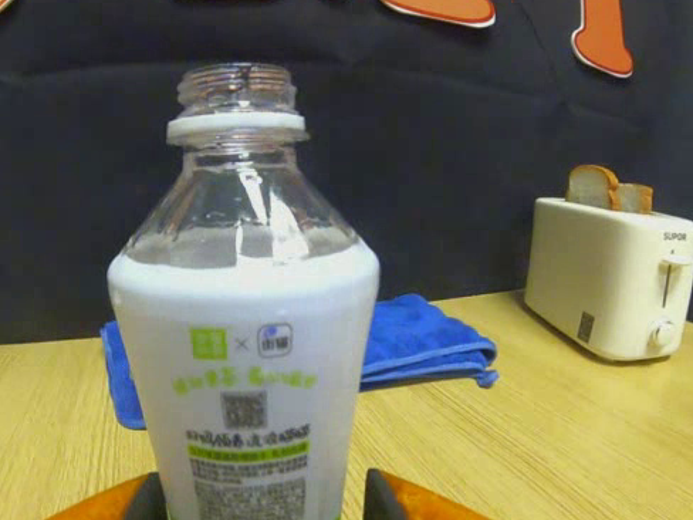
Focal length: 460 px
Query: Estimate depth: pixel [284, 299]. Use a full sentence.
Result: Pixel [284, 299] lies at roughly 0.085 m from the camera.
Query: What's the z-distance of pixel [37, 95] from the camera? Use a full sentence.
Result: From the lens, pixel [37, 95] is about 0.361 m away.
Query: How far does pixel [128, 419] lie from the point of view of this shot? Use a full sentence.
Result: Pixel [128, 419] is at a depth of 0.306 m.
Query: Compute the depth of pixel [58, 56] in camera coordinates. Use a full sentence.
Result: In this image, the depth of pixel [58, 56] is roughly 0.355 m.
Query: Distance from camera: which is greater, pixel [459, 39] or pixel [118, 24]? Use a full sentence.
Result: Seen from the camera, of pixel [459, 39] and pixel [118, 24] the further one is pixel [459, 39].
